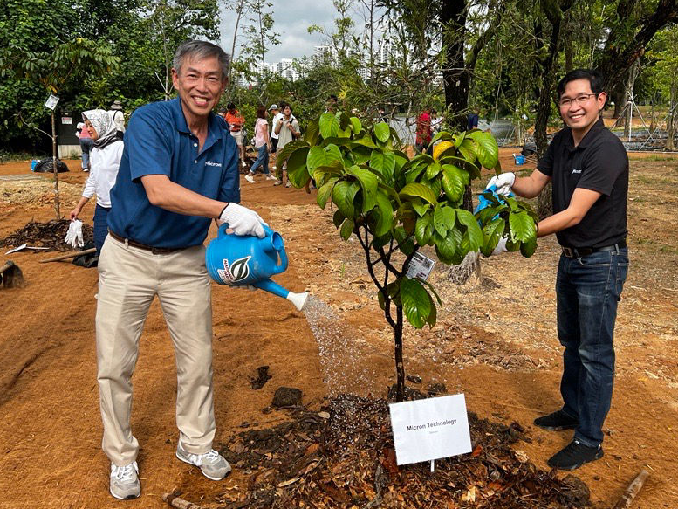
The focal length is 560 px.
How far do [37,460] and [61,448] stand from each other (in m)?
0.12

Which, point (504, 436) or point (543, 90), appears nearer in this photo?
point (504, 436)

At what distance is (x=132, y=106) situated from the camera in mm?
16551

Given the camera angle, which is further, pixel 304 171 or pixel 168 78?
pixel 168 78

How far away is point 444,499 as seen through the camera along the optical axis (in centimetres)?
227

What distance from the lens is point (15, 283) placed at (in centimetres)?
564

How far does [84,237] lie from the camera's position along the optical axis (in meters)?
7.20

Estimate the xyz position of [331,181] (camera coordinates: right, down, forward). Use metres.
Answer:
(-0.02, -0.25, 1.91)

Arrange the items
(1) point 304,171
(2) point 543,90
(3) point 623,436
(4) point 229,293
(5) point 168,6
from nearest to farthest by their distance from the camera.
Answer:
(1) point 304,171 → (3) point 623,436 → (4) point 229,293 → (2) point 543,90 → (5) point 168,6

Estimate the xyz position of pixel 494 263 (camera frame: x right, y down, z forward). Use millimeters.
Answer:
(1721, 97, 6141)

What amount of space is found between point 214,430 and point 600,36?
21.8 ft

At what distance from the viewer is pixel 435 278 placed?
559 cm

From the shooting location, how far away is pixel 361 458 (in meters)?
2.49

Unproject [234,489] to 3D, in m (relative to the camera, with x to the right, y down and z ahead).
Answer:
(-0.46, 1.05, 2.54)

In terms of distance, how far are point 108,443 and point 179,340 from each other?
0.54m

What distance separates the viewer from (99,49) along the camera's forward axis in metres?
6.94

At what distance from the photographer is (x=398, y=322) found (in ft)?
8.16

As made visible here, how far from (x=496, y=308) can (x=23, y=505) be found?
145 inches

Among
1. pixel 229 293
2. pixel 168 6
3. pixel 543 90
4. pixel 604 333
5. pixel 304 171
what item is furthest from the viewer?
pixel 168 6

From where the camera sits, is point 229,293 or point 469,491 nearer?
point 469,491

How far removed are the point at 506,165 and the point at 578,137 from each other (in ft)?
50.4

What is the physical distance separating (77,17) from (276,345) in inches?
633

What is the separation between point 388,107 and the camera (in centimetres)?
423
